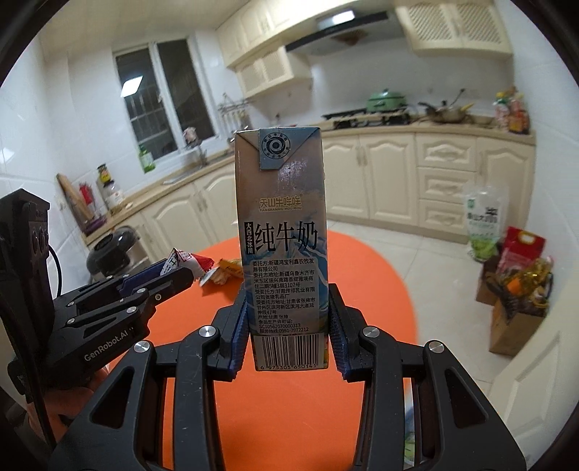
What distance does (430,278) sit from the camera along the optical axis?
43.65 inches

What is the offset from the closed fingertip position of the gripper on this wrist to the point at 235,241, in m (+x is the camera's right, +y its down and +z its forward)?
(-0.133, -0.021, 0.444)

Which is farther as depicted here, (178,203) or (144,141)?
(144,141)

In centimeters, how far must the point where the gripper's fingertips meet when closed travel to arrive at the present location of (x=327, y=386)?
15.4

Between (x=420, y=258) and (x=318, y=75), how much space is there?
1.863m

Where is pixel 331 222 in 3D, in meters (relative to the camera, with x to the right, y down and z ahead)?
(0.402, -0.110, 1.958)

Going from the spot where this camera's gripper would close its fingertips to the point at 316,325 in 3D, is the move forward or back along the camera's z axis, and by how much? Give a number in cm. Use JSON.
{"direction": "back", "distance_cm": 3.2}

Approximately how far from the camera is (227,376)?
0.063 meters

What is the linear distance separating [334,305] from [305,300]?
14 millimetres

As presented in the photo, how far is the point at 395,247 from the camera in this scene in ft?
4.695

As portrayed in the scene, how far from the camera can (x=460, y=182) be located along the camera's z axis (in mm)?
1032

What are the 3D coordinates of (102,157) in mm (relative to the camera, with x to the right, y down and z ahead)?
(-1596, -670, 1366)

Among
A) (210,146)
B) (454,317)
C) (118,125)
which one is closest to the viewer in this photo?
(454,317)

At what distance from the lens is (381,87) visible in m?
1.454

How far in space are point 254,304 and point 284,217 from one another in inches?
1.63

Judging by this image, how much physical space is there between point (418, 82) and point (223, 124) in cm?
194.8

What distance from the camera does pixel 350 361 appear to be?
2.65 inches

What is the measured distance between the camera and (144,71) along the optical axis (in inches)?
58.23

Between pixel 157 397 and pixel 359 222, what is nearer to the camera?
pixel 157 397

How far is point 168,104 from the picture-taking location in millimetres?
1752

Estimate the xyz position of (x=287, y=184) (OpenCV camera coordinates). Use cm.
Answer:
(0.0, -2.1, 9.1)

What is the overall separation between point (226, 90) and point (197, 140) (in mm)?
768

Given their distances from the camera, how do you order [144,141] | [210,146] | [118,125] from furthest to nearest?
[210,146], [144,141], [118,125]

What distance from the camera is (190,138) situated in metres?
1.790

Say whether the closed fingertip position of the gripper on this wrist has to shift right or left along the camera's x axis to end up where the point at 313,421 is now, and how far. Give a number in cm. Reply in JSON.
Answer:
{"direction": "right", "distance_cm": 2.7}

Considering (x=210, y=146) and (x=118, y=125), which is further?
(x=210, y=146)

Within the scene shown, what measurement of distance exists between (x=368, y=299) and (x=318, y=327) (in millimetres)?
229
